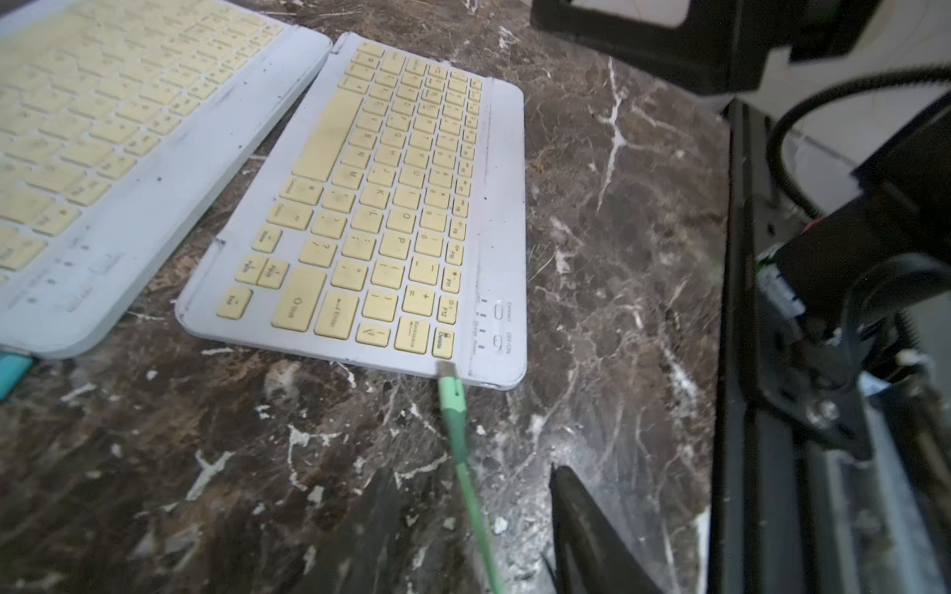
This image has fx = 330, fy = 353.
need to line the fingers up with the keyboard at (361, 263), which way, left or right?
Left.
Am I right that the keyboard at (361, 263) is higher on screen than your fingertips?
Yes.
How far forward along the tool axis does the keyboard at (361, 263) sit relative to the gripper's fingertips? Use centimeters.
9.0 cm.
